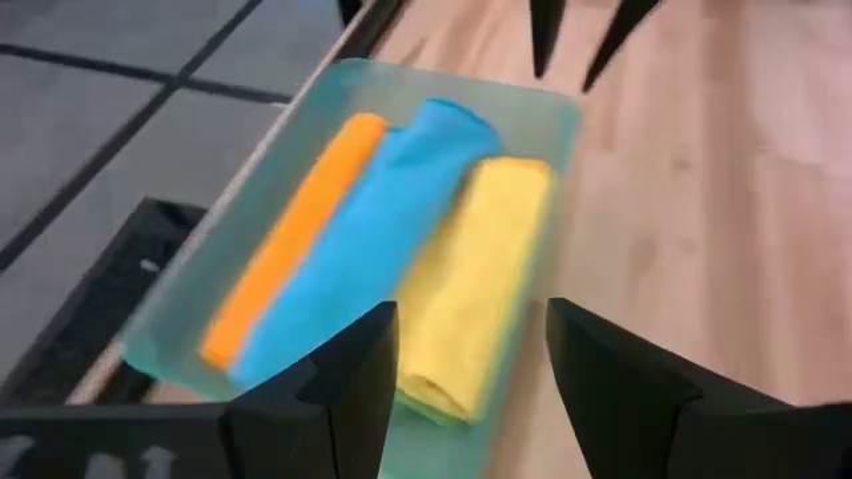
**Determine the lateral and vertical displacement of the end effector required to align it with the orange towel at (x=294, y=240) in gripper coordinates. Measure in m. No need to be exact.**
The sideways and vertical offset from the gripper's axis to the orange towel at (x=294, y=240) is 0.10 m to the left and 0.04 m down.

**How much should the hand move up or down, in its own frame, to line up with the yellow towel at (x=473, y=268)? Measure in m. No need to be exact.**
The gripper's vertical error to the yellow towel at (x=473, y=268), expressed in its own frame, is 0.03 m down.

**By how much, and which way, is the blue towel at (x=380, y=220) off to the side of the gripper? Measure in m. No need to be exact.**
The TCP must translate sideways to align with the blue towel at (x=380, y=220), by 0.04 m to the left.

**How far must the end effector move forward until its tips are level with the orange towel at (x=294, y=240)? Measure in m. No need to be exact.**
Along the tool axis, the orange towel at (x=294, y=240) sits beyond the tool tip by 0.16 m.

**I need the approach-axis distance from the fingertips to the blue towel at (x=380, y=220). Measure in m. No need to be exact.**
Along where the gripper points, the separation between its tips and the blue towel at (x=380, y=220) is 0.12 m.

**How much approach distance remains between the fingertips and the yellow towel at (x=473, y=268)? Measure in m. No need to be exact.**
Along where the gripper points, the separation between its tips and the yellow towel at (x=473, y=268) is 0.10 m.

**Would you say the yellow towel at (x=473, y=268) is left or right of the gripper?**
Relative to the gripper, the yellow towel at (x=473, y=268) is on the right.

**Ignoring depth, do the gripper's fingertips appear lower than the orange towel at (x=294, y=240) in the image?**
Yes.

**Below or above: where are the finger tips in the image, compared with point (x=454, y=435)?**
The finger tips appear above point (x=454, y=435) in the image.

